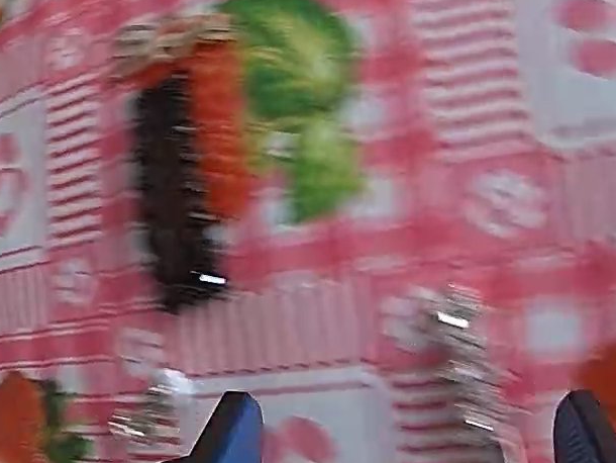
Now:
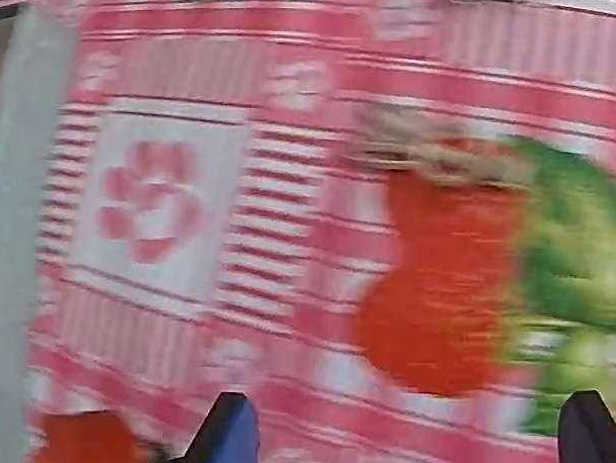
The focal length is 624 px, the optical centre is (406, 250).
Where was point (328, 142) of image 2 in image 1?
[95, 78]
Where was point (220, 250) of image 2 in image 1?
[44, 196]
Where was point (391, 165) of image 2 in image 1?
[138, 69]
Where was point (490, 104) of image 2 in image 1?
out of view
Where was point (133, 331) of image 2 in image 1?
[6, 294]
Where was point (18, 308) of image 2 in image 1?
out of view
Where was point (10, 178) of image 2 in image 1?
out of view
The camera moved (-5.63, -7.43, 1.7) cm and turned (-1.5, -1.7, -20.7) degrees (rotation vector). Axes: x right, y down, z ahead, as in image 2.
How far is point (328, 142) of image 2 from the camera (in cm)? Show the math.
Same point in image 1: (95, 78)
Lens distortion: too large to triangulate
Depth by eye ≈ 19.5 cm
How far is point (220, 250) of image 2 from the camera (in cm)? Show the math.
Same point in image 1: (44, 196)
Lens distortion: too large to triangulate
Depth by eye ≈ 20.0 cm
